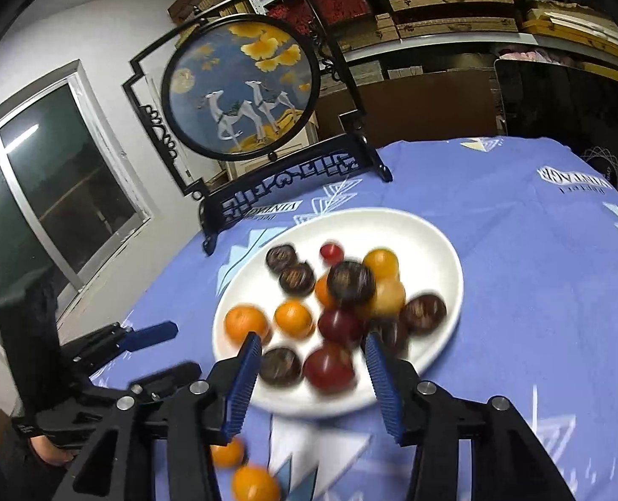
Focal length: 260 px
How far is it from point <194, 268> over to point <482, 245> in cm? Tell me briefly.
Around 48.0 cm.
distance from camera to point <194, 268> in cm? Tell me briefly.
Maybe 47.8 cm.
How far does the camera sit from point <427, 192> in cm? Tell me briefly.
Estimated at 37.8 cm.
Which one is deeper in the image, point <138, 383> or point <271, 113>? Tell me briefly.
That would be point <271, 113>.
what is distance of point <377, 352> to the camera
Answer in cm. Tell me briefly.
Close to 10.0 cm.
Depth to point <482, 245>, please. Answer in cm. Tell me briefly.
24.8 cm from the camera.
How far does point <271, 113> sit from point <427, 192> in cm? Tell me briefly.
Straight line: 31.3 cm.
